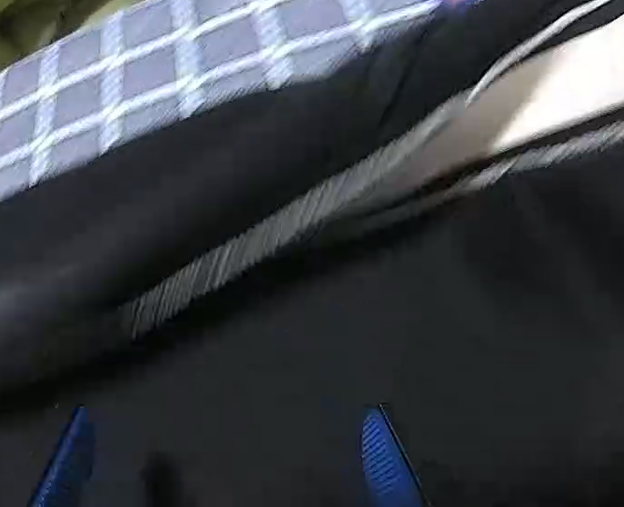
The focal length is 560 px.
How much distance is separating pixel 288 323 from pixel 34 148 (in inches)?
7.24

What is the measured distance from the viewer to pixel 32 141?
0.261 m

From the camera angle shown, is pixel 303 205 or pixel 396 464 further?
pixel 303 205

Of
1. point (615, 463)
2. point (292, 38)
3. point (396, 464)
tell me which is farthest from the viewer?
point (292, 38)

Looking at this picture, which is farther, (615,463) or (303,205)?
(303,205)

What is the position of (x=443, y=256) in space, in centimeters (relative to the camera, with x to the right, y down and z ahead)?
(3.8, 0.1, 15.9)

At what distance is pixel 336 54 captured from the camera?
0.752ft

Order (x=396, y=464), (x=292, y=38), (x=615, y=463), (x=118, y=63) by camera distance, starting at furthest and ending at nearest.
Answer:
(x=118, y=63) → (x=292, y=38) → (x=615, y=463) → (x=396, y=464)

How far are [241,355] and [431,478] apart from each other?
0.248ft

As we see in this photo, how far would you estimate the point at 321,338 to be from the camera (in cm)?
15.3

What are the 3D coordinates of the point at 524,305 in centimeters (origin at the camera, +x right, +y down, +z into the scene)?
(5.9, 1.4, 14.7)

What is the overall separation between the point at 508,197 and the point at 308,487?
99 mm

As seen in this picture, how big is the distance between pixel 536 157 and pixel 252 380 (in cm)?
10.5

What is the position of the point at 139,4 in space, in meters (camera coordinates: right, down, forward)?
(-0.095, -0.145, 0.290)

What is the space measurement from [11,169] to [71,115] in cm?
4.3

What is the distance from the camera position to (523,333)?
5.65 inches

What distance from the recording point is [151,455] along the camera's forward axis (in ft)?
0.456

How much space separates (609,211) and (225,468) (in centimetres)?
12.7

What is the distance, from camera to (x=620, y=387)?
130 mm

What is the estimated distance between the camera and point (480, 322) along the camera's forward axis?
0.147 meters

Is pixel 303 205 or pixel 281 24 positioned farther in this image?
pixel 281 24

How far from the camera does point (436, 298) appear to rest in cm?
15.4

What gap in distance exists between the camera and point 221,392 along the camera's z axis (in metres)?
0.144
